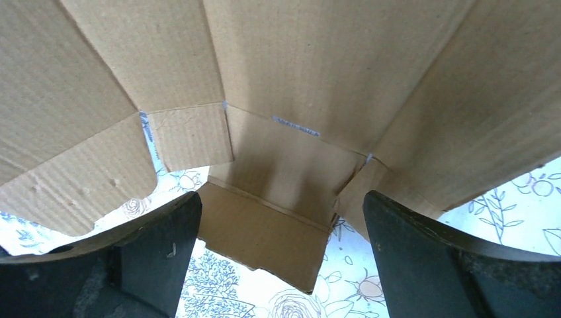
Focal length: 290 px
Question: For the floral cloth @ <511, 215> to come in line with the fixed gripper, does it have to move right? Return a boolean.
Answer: False

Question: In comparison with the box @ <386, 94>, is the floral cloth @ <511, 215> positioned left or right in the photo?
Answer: Right

